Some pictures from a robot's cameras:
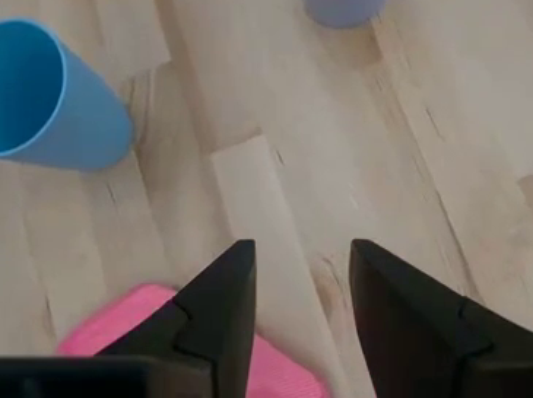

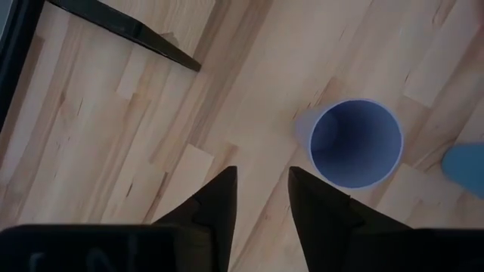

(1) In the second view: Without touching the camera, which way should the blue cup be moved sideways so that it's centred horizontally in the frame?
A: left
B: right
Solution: A
